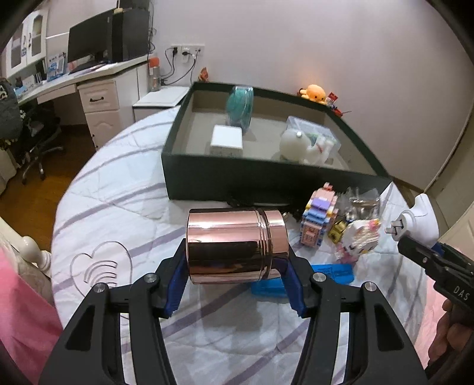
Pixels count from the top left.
how wide is the rose-gold cylinder at pixel [231, 245], more than 30 millimetres? (Y/N) Y
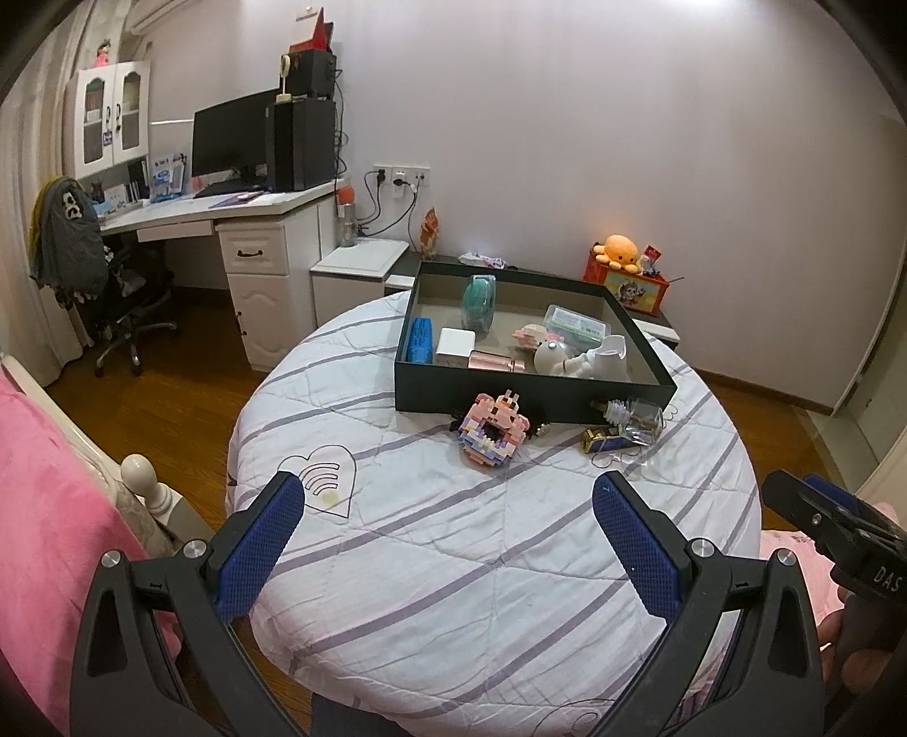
how wide is the pink brick-built toy at pixel [492, 428], more than 30 millimetres? (Y/N) Y
